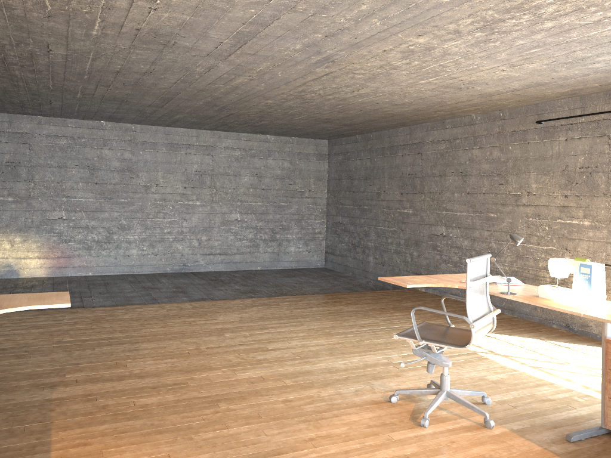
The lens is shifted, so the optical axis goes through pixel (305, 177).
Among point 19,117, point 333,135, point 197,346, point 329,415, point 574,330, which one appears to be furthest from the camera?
point 333,135

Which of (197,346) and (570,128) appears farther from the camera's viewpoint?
(570,128)

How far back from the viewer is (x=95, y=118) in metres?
8.56

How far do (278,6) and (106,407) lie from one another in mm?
2713

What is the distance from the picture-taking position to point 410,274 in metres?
8.13

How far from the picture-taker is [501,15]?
10.7ft

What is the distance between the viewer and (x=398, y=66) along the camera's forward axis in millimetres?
4606

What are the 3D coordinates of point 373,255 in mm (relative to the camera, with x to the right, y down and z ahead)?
(1178, 1341, 9084)

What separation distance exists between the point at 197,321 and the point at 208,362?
1.41 m

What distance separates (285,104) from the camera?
6.72 meters

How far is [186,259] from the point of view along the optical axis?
9.50m

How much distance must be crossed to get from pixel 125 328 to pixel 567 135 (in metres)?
5.05

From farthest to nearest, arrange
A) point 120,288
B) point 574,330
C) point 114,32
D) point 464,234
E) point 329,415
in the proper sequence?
point 120,288 > point 464,234 > point 574,330 > point 114,32 > point 329,415

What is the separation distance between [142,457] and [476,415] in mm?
2028

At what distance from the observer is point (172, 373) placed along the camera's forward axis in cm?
394

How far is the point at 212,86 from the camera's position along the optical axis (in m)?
5.69

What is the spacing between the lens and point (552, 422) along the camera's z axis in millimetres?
3269

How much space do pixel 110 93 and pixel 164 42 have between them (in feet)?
8.51

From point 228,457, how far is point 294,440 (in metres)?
0.40

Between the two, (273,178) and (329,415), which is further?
(273,178)

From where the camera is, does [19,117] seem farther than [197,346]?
Yes

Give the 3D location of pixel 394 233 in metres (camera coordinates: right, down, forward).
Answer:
(1.44, 0.91, 8.57)

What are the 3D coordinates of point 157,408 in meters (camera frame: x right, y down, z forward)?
(-0.93, 1.44, 3.30)
